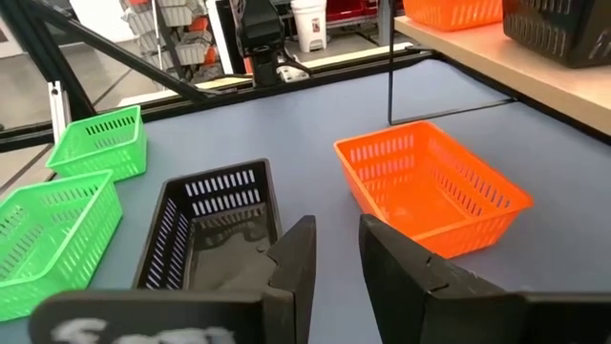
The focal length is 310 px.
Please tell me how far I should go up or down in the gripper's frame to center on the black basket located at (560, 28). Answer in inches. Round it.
up by 3
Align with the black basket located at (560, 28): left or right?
right
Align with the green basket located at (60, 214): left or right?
left
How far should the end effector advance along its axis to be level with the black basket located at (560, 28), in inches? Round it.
4
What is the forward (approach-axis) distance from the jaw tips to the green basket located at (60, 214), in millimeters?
208
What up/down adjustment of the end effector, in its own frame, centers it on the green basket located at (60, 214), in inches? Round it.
down by 4
